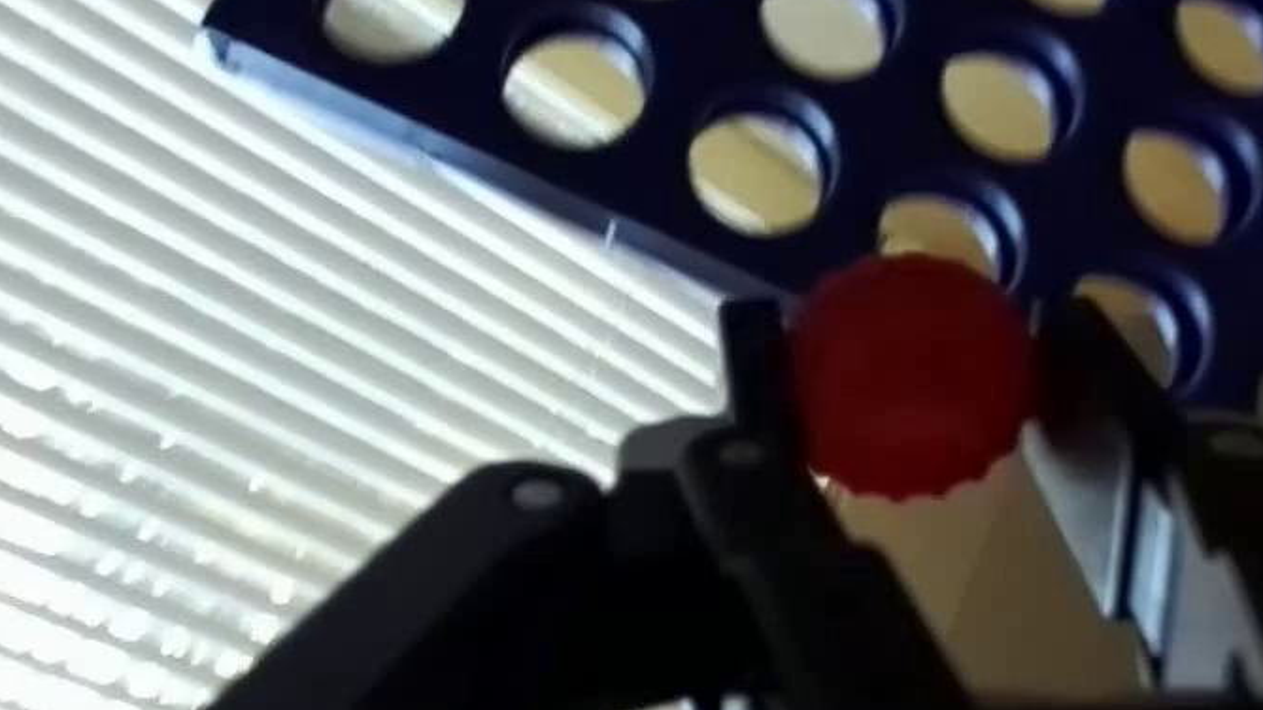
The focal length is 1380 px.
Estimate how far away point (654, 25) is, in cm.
23.4
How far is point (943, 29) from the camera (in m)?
0.240
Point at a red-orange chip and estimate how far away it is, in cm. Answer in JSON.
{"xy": [914, 352], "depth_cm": 15.2}
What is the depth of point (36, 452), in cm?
64.8
